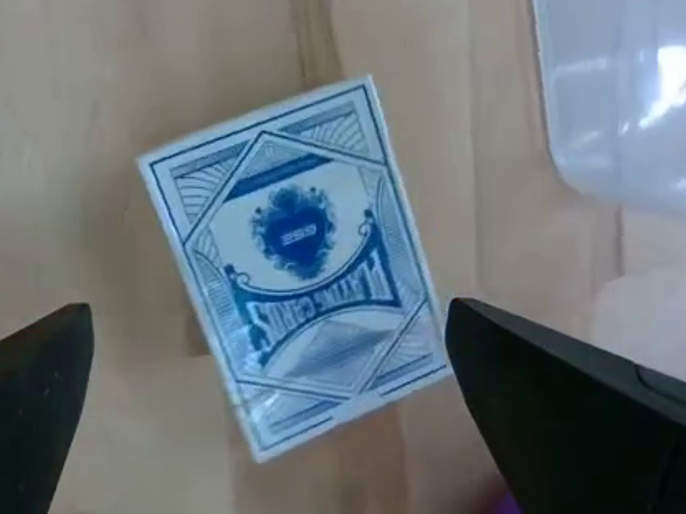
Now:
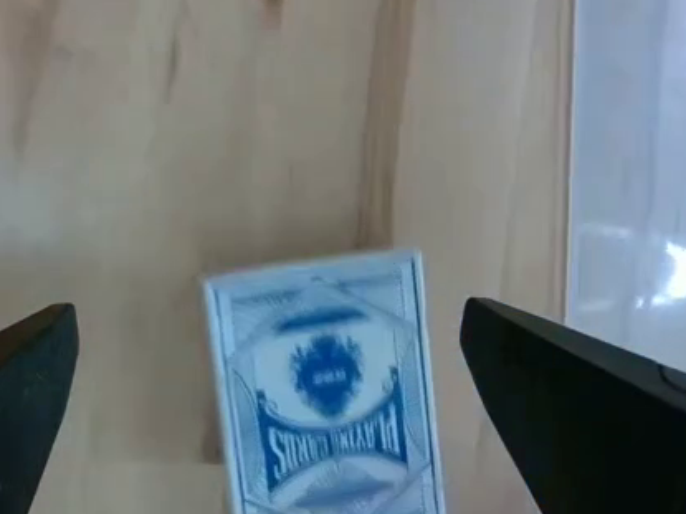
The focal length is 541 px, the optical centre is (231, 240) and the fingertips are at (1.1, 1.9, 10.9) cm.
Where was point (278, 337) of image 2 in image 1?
[233, 203]
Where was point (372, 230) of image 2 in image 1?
[319, 70]
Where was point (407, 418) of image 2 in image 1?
[393, 261]
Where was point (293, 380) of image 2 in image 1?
[260, 246]
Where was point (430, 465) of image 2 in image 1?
[427, 303]
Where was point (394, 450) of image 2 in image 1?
[385, 296]
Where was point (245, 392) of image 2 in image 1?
[212, 270]
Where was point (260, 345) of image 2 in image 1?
[215, 216]
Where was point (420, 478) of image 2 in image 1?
[418, 319]
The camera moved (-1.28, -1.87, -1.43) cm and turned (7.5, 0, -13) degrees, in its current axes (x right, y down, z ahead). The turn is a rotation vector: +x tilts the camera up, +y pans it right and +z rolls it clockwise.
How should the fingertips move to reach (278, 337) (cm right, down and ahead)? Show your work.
In image 1: (233, 203)
Lens distortion: small
Without the rotation = (233, 203) rotated by (-7.5, 0, 13) degrees = (233, 275)
Shift in y = 275 − 337 = -62 px
Pixels from centre = 275 − 240 = 35 px
Depth = (focal length × move down − pixels from centre × move ahead) / shift = (541 × (-1.87) − 35 × (-1.43)) / (-62) = (-1011.67 − (-50.05)) / (-62) = -961.62 / (-62) = 15.5 cm
Right of the camera = (x − centre x) × depth / focal length = (278 − 231) × 15.5 / 541 = 1.3 cm
Down from the camera = (y − centre y) × depth / focal length = (337 − 240) × 15.5 / 541 = 2.8 cm
From the fingertips = (right, down, depth) − fingertips = (1.3, 2.8, 15.5) − (1.1, 1.9, 10.9) = (0.2, 0.9, 4.6) cm
Between the fingers? no
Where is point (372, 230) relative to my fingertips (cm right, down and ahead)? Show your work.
In image 1: (319, 70)
Lens distortion: small
Without the rotation = (319, 70) rotated by (-7.5, 0, 13) degrees = (344, 168)
Shift in y = 168 − 230 = -62 px
Pixels from centre = 168 − 240 = -72 px
Depth = (focal length × move down − pixels from centre × move ahead) / shift = (541 × (-1.87) − (-72) × (-1.43)) / (-62) = (-1011.67 − 102.96) / (-62) = -1114.63 / (-62) = 18.0 cm
Right of the camera = (x − centre x) × depth / focal length = (372 − 231) × 18.0 / 541 = 4.7 cm
Down from the camera = (y − centre y) × depth / focal length = (230 − 240) × 18.0 / 541 = -0.3 cm
From the fingertips = (right, down, depth) − fingertips = (4.7, -0.3, 18.0) − (1.1, 1.9, 10.9) = (3.6, -2.2, 7.1) cm
Between the fingers? no
